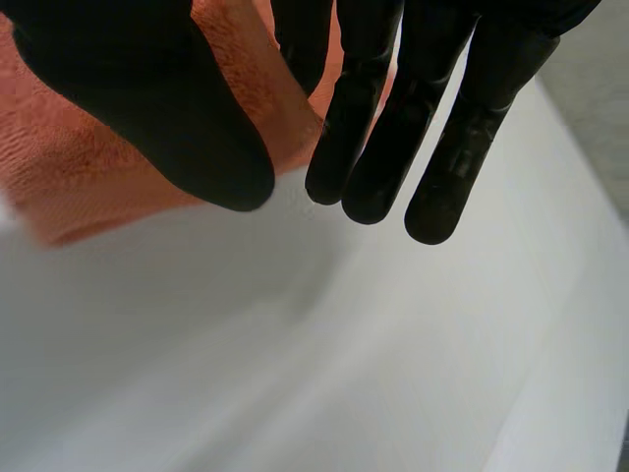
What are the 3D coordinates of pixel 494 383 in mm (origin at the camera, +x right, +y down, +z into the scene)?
(128, 105, 269)

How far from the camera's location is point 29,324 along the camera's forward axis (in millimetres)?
138

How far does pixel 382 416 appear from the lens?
0.208 metres

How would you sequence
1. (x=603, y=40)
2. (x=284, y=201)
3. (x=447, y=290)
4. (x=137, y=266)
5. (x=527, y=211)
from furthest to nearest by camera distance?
(x=603, y=40)
(x=527, y=211)
(x=447, y=290)
(x=284, y=201)
(x=137, y=266)

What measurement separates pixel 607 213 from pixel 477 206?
32.6cm

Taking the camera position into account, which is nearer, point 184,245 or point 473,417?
point 184,245

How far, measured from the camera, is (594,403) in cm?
33.4

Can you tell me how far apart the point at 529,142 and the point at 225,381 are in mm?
431

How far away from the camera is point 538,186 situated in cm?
41.2

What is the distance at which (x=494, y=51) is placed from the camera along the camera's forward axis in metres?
0.102

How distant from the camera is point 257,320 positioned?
0.606ft

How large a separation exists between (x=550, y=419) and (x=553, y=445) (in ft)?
0.059

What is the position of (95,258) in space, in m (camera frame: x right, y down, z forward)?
(-0.086, 0.010, 0.154)

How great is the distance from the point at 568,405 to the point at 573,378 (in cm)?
2.8

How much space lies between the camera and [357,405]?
0.201 meters

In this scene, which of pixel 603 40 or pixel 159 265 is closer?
pixel 159 265

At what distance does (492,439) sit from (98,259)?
259 mm

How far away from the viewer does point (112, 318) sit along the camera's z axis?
0.151 metres

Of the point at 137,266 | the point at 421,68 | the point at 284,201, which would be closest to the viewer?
the point at 421,68

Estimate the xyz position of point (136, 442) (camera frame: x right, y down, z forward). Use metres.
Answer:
(-0.067, 0.081, 0.148)

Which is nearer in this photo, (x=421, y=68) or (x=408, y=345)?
(x=421, y=68)

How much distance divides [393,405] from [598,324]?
299 millimetres

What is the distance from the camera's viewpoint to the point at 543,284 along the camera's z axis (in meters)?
0.347
